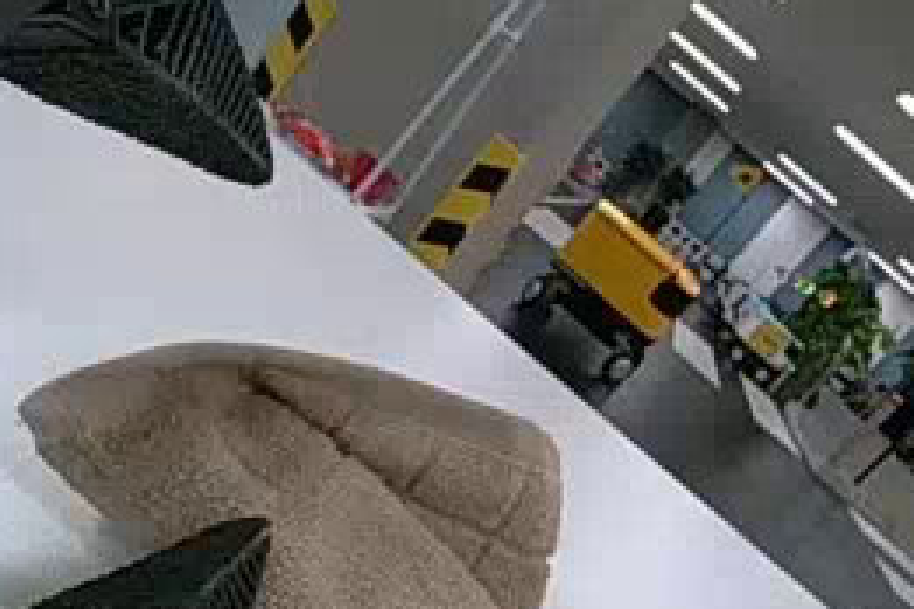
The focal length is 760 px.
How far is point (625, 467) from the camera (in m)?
0.538
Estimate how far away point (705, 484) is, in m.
3.989
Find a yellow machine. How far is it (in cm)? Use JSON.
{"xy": [618, 281], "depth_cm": 401.5}
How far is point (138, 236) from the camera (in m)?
0.353
